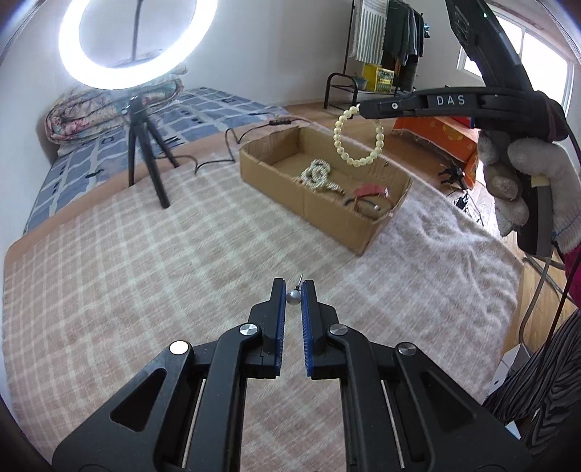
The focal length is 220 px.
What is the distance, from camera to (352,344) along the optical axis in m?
0.07

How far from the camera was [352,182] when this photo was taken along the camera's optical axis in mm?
402

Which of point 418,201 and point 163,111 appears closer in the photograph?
point 418,201

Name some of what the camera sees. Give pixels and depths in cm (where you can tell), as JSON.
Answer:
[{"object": "checked blanket", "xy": [145, 283], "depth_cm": 23.5}, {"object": "cream bead bracelet", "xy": [358, 140]}, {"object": "small silver stud earring", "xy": [292, 297], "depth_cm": 11.5}, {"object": "cardboard box", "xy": [329, 203], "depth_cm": 27.1}, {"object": "pearl necklace", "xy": [317, 174]}]

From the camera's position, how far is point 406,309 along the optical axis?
0.23 metres

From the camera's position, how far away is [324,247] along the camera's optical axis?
0.30m

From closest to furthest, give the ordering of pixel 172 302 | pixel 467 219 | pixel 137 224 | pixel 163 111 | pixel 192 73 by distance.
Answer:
pixel 172 302 → pixel 137 224 → pixel 467 219 → pixel 163 111 → pixel 192 73

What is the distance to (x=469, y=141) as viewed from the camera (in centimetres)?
108.9

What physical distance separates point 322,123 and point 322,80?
0.80m

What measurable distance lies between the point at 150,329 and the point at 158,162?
388 mm

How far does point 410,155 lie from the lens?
1328 millimetres

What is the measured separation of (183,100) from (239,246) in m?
1.13

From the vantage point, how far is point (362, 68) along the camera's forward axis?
5.726 feet

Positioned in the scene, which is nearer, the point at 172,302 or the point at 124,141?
the point at 172,302

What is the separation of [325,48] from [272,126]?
183.4 cm

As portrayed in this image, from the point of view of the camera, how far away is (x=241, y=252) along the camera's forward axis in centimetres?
28.3

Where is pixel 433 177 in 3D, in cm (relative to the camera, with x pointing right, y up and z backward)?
(86.9, 31.7, -115.3)

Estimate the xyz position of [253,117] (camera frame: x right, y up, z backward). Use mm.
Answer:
(-132, 383, -696)
